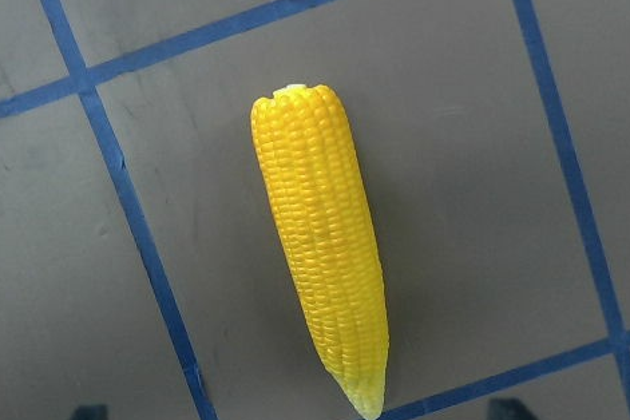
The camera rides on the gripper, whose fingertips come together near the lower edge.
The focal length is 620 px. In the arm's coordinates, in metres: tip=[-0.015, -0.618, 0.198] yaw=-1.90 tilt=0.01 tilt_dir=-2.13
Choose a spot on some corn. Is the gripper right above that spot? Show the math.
Corn: pixel (301, 131)
Going straight down, the gripper lands at: (262, 259)
Offset right in the image ≈ 0.017 m
Offset up in the image ≈ 0.072 m
Image right, in the arm's axes = (cos(yaw), sin(yaw)) = (cos(-1.90), sin(-1.90)) = (-0.323, -0.946)
Image up, in the arm's axes = (-sin(yaw), cos(yaw)) = (0.946, -0.323)
Move = offset right · image right + offset up · image up = 0.017 · (-0.323, -0.946) + 0.072 · (0.946, -0.323) = (0.063, -0.039) m
Target = tip + move = (-0.015, -0.618) + (0.063, -0.039) = (0.048, -0.657) m
Length of the move = √(0.063² + (-0.039)²) = 0.074 m
Lined up (within 0.02 m)? 0.074 ≥ 0.02, so no
